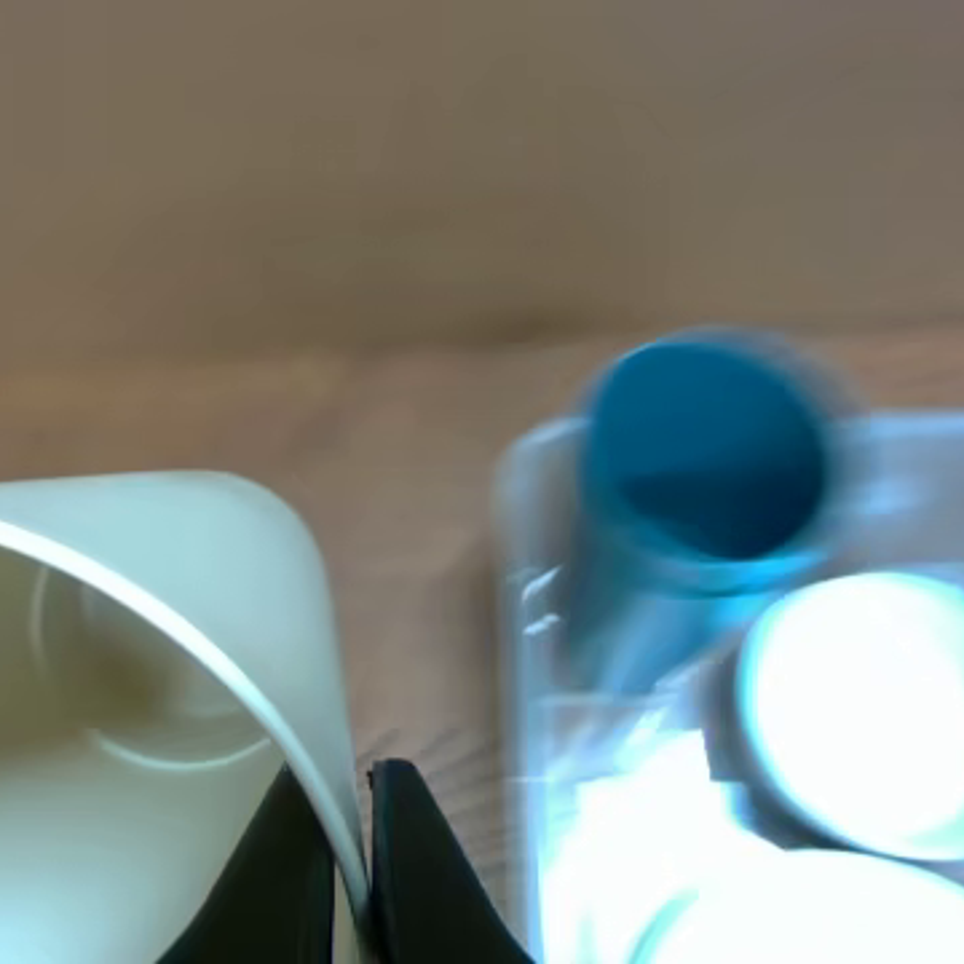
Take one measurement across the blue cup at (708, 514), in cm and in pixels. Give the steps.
True span ≈ 7.7 cm
Opposite edges: (578, 502), (823, 526)
Apparent span = √((823 − 578)² + (526 − 502)²) = 246 px
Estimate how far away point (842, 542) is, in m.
0.44
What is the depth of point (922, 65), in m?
0.40
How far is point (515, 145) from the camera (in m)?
0.44
